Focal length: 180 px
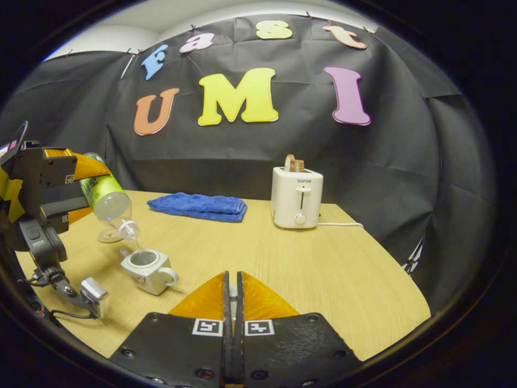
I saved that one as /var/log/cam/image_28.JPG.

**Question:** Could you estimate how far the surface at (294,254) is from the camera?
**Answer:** 33.6 centimeters

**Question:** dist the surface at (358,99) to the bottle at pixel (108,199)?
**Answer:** 77.8 centimeters

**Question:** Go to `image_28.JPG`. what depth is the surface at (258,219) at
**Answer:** 52.9 centimeters

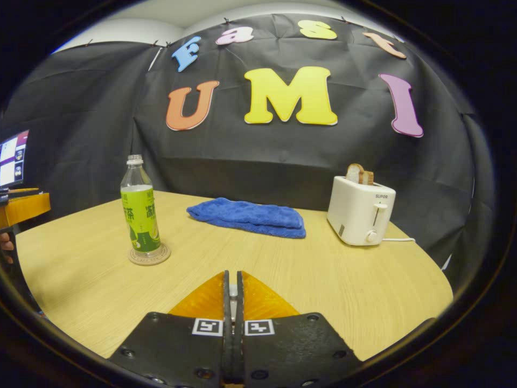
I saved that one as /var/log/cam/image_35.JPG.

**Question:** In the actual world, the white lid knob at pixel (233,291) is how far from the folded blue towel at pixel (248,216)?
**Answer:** 39.3 centimeters

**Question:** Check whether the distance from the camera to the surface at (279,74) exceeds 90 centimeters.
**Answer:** No

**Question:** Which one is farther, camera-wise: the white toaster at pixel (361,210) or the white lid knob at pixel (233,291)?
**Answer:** The white toaster

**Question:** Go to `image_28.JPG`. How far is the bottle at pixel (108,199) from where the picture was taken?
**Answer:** 16.1 centimeters

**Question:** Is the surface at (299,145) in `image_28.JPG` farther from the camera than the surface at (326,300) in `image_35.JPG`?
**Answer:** Yes

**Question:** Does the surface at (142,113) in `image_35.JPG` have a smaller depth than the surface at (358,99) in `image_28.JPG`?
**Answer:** No

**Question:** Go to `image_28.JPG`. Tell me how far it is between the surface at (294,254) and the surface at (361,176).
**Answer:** 46.6 centimeters

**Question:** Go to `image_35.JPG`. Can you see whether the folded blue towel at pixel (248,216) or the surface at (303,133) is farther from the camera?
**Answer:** The surface at (303,133)

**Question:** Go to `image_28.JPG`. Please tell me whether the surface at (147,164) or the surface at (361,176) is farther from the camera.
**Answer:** The surface at (147,164)

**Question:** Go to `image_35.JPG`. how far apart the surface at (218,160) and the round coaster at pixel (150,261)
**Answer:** 53.1 centimeters

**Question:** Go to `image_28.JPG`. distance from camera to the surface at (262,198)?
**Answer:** 72.6 centimeters

